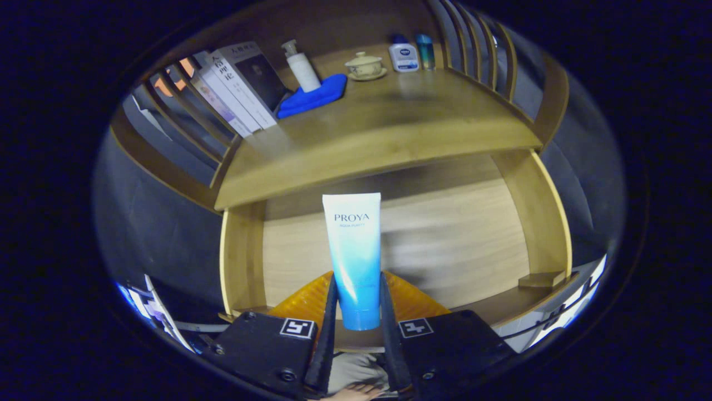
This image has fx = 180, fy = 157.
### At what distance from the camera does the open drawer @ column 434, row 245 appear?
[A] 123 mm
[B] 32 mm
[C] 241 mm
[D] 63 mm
C

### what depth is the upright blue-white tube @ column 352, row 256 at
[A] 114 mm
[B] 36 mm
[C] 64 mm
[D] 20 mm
A

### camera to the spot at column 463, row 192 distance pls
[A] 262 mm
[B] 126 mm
A

